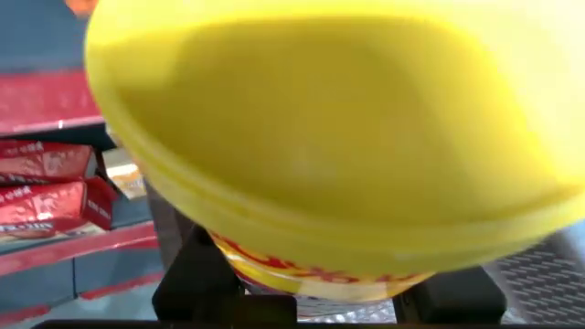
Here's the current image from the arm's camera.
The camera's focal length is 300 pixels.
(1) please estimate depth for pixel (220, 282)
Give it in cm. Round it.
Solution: Maybe 8 cm.
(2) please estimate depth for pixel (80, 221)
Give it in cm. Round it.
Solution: Maybe 47 cm.
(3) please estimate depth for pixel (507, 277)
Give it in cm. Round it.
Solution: Maybe 35 cm.
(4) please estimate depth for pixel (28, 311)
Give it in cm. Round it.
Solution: Maybe 81 cm.
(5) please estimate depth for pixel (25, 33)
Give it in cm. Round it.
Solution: Maybe 24 cm.
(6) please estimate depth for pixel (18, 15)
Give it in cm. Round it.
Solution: Maybe 25 cm.
